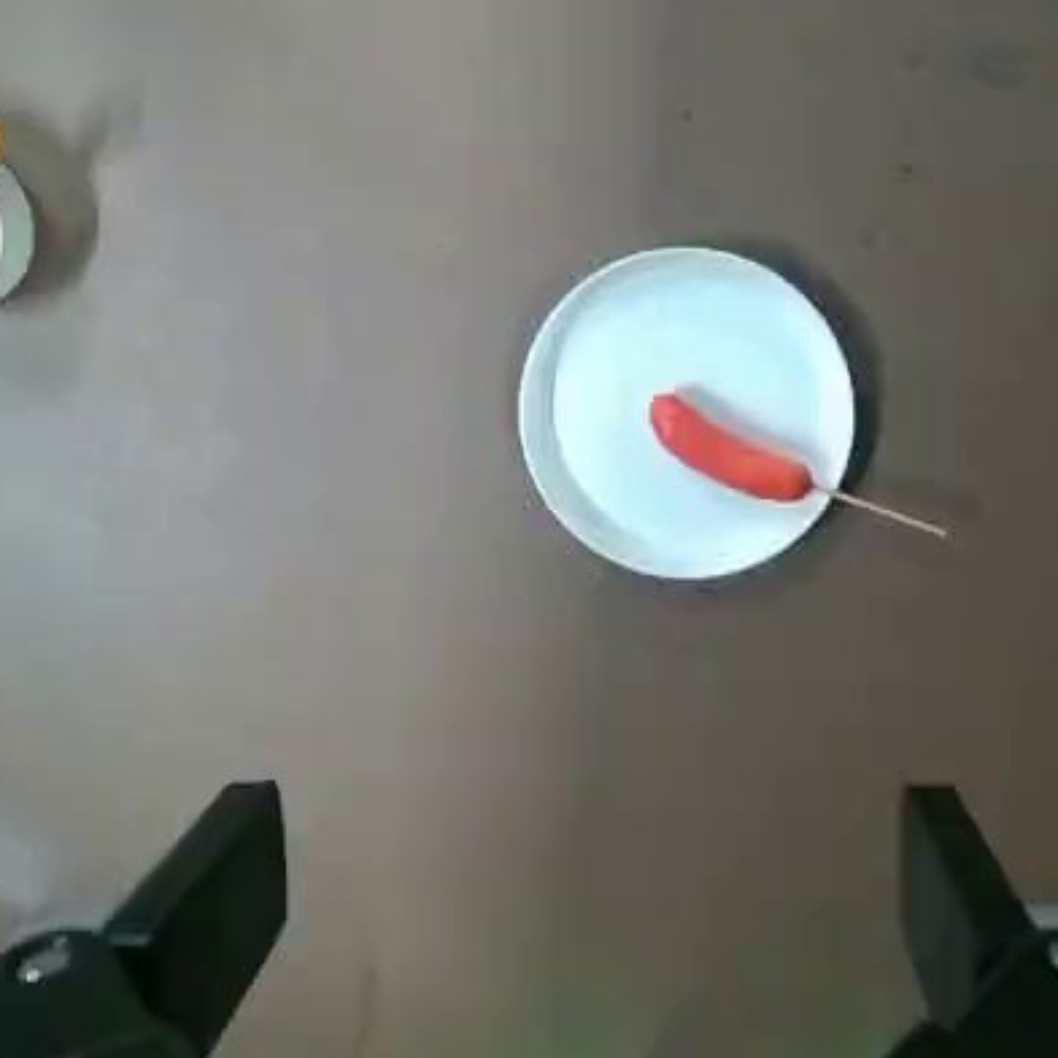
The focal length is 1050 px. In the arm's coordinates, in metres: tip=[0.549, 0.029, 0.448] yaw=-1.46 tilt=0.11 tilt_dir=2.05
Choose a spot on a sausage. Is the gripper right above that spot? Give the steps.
Sausage: at (711, 449)
Going straight down, the gripper lands at: (722, 405)
Error right in the picture ≈ -0.005 m
Error up in the picture ≈ -0.021 m
Picture right, in the arm's axes = (cos(yaw), sin(yaw)) = (cos(-1.46), sin(-1.46)) = (0.111, -0.994)
Picture up, in the arm's axes = (-sin(yaw), cos(yaw)) = (0.994, 0.111)
Move = error right × picture right + error up × picture up = -0.005 × (0.111, -0.994) + (-0.021) × (0.994, 0.111) = (-0.021, 0.003) m
New position = tip + move = (0.549, 0.029) + (-0.021, 0.003) = (0.528, 0.032) m
Distance to move = √((-0.021)² + 0.003²) = 0.021 m
Lined up (within 0.02 m)? 0.021 ≥ 0.02, so no
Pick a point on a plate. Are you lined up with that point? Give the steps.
Plate: at (711, 327)
Going straight down, the gripper lands at: (722, 405)
Error right in the picture ≈ -0.006 m
Error up in the picture ≈ 0.044 m
Picture right, in the arm's axes = (cos(yaw), sin(yaw)) = (cos(-1.46), sin(-1.46)) = (0.111, -0.994)
Picture up, in the arm's axes = (-sin(yaw), cos(yaw)) = (0.994, 0.111)
Move = error right × picture right + error up × picture up = -0.006 × (0.111, -0.994) + 0.044 × (0.994, 0.111) = (0.043, 0.011) m
New position = tip + move = (0.549, 0.029) + (0.043, 0.011) = (0.592, 0.040) m
Distance to move = √(0.043² + 0.011²) = 0.044 m
Lined up (within 0.02 m)? 0.044 ≥ 0.02, so no
